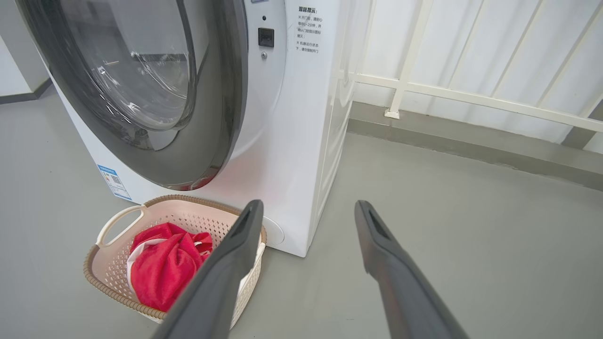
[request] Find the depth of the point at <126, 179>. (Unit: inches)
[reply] 23.0 inches.
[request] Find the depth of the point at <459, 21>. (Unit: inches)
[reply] 36.3 inches.
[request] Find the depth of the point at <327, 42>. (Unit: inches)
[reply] 10.5 inches.
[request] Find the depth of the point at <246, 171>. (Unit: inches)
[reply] 16.7 inches.
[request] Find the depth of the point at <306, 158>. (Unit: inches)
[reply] 14.4 inches.
